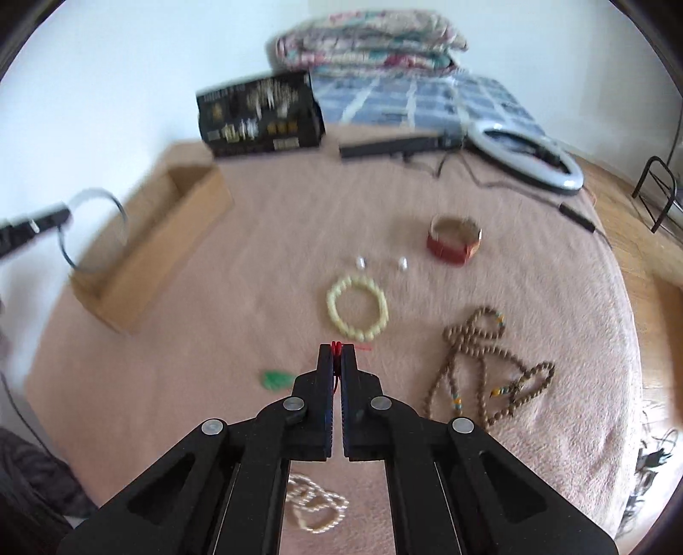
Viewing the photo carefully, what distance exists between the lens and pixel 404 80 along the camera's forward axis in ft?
2.426

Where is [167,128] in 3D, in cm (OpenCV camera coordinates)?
(-46.5, -42.9, 52.1)

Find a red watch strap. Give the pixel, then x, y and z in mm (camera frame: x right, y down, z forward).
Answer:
(454,241), at (126, -45, 257)

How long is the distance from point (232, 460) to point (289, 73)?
0.471m

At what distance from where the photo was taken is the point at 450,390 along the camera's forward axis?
178mm

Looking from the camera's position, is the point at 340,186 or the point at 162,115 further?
the point at 162,115

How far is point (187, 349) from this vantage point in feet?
0.753

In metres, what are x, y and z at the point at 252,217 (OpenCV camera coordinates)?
(-0.111, -0.088, 0.329)

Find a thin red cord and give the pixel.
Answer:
(337, 345)

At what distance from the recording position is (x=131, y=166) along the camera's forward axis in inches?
18.05

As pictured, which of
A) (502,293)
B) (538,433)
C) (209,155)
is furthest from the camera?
(209,155)

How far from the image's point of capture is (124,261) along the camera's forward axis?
13.05 inches

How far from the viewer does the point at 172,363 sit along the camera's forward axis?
222 mm

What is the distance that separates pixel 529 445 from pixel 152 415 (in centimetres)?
34.3

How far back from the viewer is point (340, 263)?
0.870 ft

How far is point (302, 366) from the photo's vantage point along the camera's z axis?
20.9 centimetres

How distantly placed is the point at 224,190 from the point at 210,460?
1.156 ft

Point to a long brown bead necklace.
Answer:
(482,367)

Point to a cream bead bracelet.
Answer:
[358, 311]

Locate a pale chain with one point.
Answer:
(313, 506)

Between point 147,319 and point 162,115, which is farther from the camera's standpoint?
point 162,115

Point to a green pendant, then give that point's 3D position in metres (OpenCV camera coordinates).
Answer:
(277, 380), at (-0.048, 0.079, 0.204)

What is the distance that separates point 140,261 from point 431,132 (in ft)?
1.689
